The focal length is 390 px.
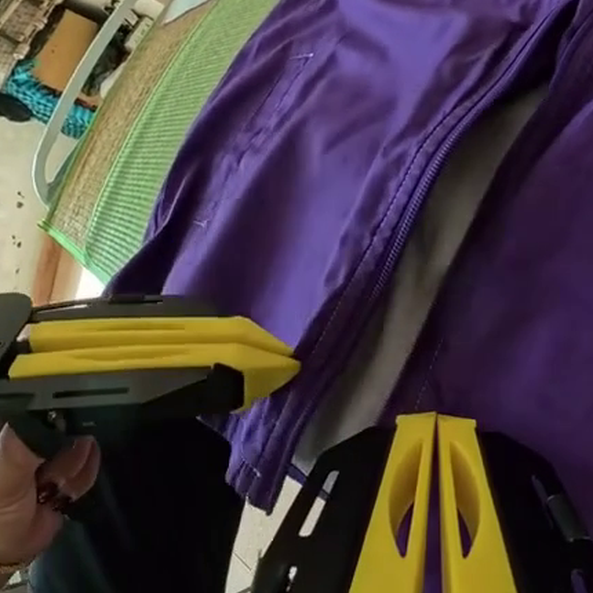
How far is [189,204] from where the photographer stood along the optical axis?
0.376 m

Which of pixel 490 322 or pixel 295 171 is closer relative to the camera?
pixel 490 322

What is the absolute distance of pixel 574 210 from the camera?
0.485ft

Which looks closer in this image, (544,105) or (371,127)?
(544,105)

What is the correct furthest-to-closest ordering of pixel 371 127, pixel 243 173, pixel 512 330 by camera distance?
pixel 243 173, pixel 371 127, pixel 512 330

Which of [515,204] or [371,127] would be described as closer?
[515,204]

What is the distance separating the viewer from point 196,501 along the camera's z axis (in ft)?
1.034

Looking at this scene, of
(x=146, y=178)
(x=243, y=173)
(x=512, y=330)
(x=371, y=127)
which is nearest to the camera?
(x=512, y=330)

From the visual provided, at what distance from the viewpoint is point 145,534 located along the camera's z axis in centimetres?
28.5

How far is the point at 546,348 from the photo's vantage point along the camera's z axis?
5.58 inches

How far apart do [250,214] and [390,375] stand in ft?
0.531

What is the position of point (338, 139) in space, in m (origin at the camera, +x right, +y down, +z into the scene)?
(0.022, -0.105, 0.261)

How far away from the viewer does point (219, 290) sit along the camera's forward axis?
28.6cm

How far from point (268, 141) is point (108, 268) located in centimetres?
27.6

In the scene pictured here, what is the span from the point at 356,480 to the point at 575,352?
11.8 cm

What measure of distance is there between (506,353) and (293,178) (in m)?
0.188

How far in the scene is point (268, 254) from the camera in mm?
271

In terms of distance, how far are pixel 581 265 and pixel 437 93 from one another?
0.424ft

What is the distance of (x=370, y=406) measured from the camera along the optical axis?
0.189 metres

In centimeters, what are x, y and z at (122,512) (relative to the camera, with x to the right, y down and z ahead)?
(-15.9, 16.1, 28.6)

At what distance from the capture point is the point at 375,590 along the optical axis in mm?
55

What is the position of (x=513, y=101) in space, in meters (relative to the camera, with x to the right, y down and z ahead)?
(0.104, -0.115, 0.184)

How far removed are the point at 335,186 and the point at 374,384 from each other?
0.414 feet
